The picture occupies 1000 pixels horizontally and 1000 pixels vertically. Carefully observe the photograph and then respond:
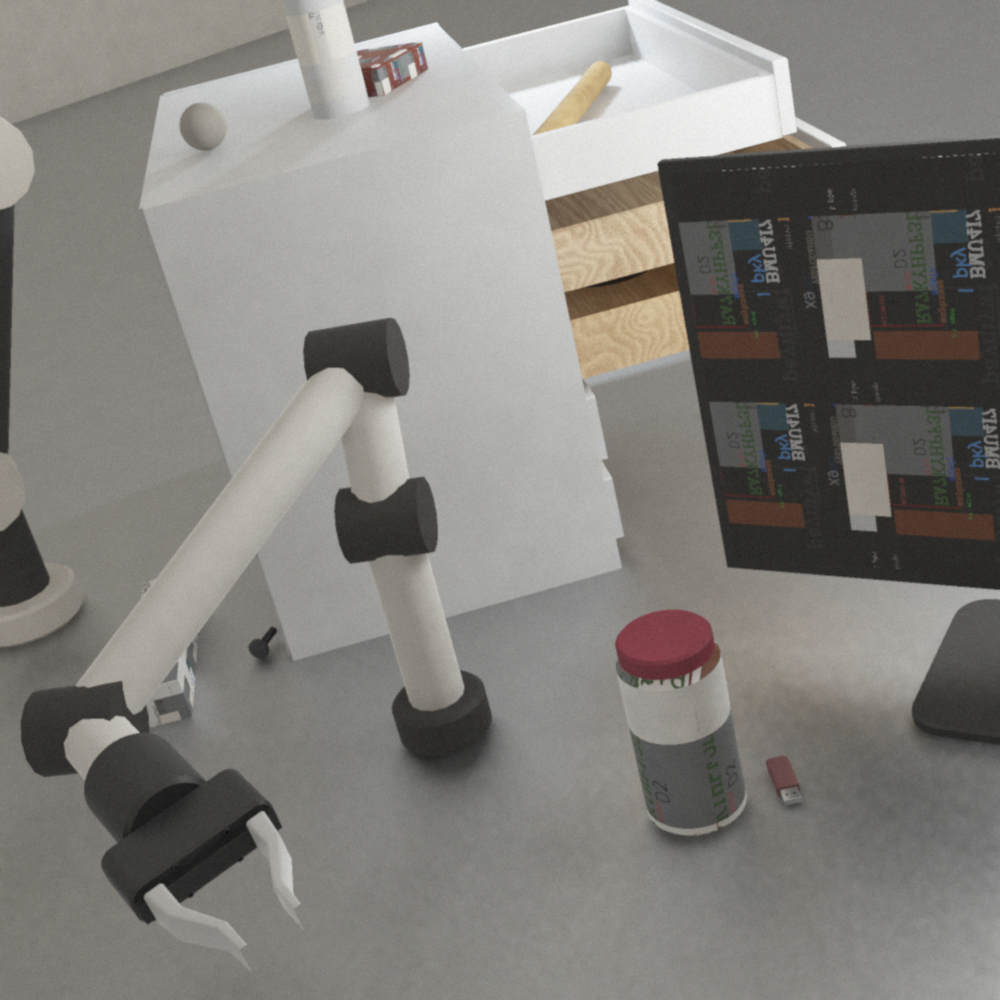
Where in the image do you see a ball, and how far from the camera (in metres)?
(203,126), 1.291 metres

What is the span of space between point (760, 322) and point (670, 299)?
24.5cm

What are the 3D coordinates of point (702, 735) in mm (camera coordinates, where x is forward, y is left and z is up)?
(988, -133, -155)

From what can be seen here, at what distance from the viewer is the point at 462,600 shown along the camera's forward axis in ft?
4.457

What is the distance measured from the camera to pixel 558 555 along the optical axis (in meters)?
1.356

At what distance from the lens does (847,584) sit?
1267 mm

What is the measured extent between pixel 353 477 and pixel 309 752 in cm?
25.5

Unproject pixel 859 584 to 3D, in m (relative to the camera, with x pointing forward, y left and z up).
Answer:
(1.263, -0.301, -0.071)

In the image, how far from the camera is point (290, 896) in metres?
0.809

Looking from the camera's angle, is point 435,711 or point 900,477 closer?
point 900,477

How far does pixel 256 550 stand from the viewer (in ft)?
3.435

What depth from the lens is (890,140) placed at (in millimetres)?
2366

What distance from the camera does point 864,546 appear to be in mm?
1114

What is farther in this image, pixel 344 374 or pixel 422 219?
pixel 422 219

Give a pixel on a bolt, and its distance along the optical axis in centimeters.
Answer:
[261, 645], 136.1 centimeters

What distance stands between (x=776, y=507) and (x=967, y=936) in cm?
35.4

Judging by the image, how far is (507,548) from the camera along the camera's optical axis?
1.344 metres

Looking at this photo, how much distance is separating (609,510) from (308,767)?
35.4cm

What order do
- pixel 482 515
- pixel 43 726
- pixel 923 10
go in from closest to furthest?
pixel 43 726 → pixel 482 515 → pixel 923 10
